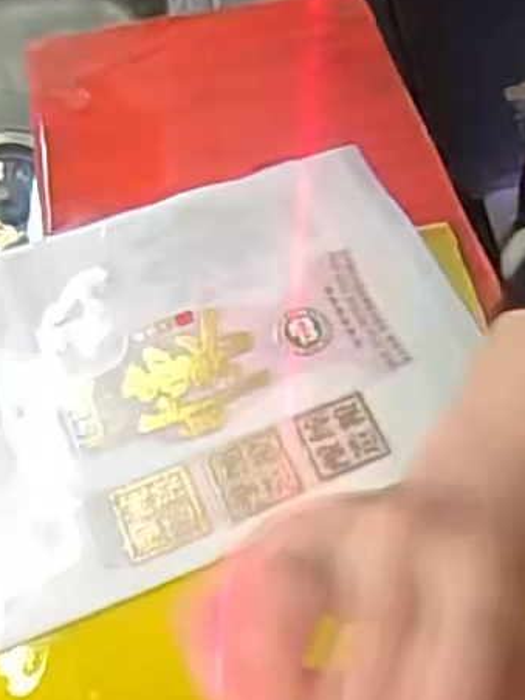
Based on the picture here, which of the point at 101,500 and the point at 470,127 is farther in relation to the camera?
the point at 470,127

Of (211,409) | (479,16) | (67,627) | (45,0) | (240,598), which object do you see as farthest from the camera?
(479,16)

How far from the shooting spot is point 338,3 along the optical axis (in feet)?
1.97

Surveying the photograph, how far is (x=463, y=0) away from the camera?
1.48 m

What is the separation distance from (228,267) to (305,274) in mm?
39

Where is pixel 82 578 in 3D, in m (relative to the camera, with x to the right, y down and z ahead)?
(-0.074, 0.095, 0.406)

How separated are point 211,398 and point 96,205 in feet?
0.50

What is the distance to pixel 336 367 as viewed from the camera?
1.467ft

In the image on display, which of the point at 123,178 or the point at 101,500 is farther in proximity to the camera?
the point at 123,178

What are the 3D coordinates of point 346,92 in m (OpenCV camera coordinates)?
(0.049, -0.152, 0.567)

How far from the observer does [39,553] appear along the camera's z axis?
413mm

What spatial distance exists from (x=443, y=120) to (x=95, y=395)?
3.852ft

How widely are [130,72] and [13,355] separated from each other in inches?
8.06

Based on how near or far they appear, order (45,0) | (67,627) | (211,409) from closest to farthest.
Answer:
(67,627) < (211,409) < (45,0)

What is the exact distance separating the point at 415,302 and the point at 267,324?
0.07 m

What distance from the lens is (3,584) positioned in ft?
1.33

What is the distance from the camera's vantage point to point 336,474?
0.42 meters

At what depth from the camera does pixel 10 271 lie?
500mm

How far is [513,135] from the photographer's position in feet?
4.96

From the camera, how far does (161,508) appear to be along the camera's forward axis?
41.8cm

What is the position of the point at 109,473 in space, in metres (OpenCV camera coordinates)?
(-0.067, 0.054, 0.430)

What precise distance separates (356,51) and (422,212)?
0.14 metres

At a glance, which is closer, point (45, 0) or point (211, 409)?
point (211, 409)
